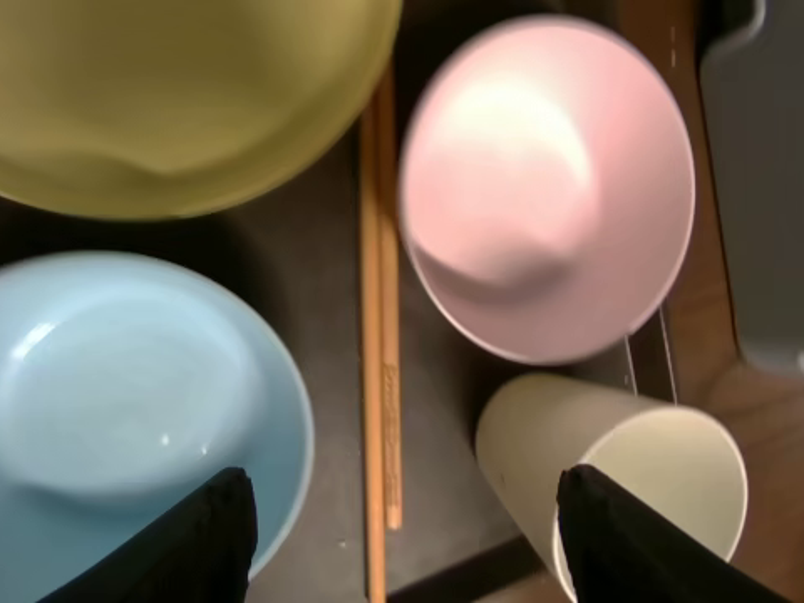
1. Along the gripper frame's vertical axis, how far is the yellow plate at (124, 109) from where the gripper points? Use centimeters.
Target offset 4.9 centimeters up.
2. Is the yellow plate located on the left relative to the gripper in this image? Write 1 for yes and 0 for no.
1
3. The blue bowl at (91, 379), left of the hand or right of it?
That's left.
4. Suppose you drive the end effector forward by 6 centimeters. Would you still come up short of the blue bowl? Write 1 for yes and 0 for no.
1
